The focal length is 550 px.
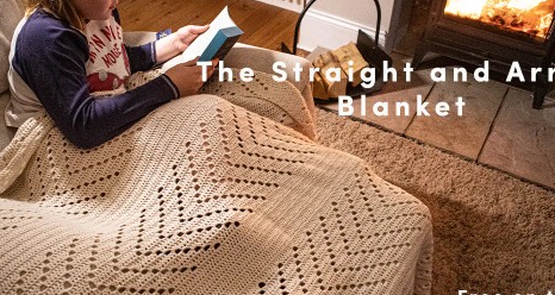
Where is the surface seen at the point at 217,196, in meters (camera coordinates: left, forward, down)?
(0.12, 1.10, 0.10)

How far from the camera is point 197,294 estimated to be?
3.32 feet

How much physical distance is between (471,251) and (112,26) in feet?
4.21

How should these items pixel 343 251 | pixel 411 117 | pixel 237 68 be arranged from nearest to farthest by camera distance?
pixel 343 251
pixel 237 68
pixel 411 117

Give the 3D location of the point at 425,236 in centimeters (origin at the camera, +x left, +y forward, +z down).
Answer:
(-32, 120, 19)

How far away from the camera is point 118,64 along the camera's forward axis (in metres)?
1.45

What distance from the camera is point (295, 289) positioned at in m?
1.04

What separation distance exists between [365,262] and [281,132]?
38 centimetres

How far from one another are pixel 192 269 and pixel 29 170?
1.67 ft

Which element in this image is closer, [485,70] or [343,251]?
[343,251]

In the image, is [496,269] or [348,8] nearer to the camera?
[496,269]

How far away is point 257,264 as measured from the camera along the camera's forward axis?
1.06 meters

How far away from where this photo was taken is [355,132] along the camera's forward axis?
7.37ft

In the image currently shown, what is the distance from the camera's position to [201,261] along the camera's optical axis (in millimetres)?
1033

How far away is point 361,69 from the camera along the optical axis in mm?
2366

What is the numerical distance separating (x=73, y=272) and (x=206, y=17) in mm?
2323

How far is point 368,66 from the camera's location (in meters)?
2.42

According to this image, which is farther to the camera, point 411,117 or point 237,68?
point 411,117

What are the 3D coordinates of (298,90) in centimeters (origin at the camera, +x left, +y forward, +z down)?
(-6, 149, -15)

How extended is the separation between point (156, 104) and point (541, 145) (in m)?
1.63

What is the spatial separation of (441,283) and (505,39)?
116 cm

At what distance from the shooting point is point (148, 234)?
107cm

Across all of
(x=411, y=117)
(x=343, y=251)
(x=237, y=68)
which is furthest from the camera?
(x=411, y=117)
